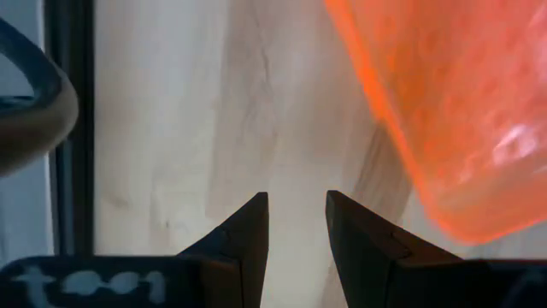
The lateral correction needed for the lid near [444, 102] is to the right.
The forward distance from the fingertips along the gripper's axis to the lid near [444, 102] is 5.9 cm.
